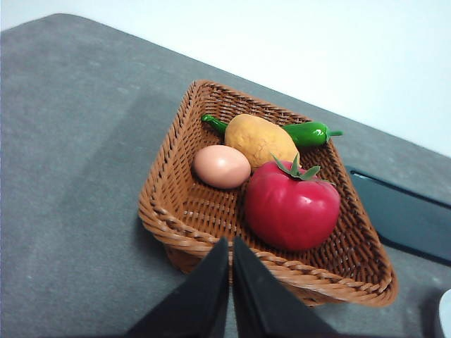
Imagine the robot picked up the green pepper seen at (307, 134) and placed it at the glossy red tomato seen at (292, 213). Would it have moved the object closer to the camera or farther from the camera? closer
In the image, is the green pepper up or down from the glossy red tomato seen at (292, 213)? up
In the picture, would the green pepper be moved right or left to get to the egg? left
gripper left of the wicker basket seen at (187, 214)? no
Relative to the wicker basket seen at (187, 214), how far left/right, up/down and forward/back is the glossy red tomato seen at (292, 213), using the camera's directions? right 87 millimetres, up 6 millimetres and back 33 millimetres
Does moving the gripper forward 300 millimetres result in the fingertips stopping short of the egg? no
